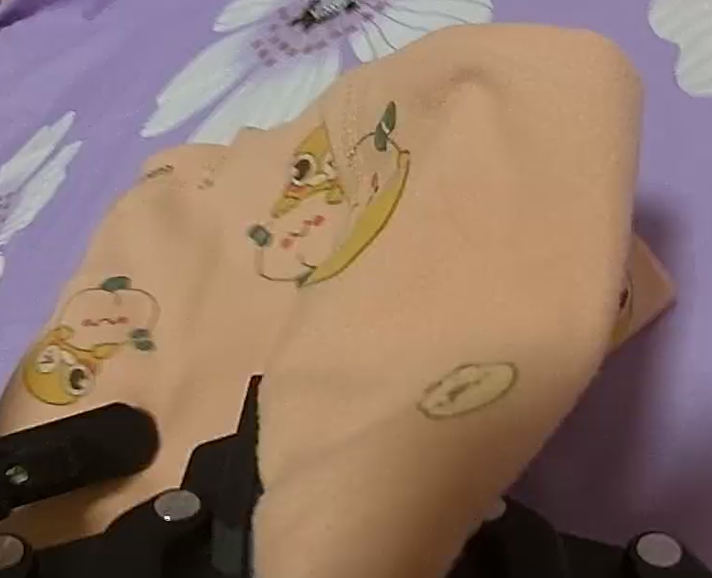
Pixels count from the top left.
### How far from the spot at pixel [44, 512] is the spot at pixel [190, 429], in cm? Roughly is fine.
It's about 5 centimetres.

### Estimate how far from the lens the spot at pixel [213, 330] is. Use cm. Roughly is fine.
Approximately 16 centimetres.

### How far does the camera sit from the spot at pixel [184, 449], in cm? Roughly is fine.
The camera is 14 centimetres from the spot at pixel [184, 449].

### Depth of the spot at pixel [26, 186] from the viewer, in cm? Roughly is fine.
Around 38 centimetres.

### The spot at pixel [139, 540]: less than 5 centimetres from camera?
Nope.

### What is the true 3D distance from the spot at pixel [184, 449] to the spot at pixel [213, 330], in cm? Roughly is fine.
About 3 centimetres, straight-line.

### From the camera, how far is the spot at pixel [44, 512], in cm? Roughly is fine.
Approximately 14 centimetres.

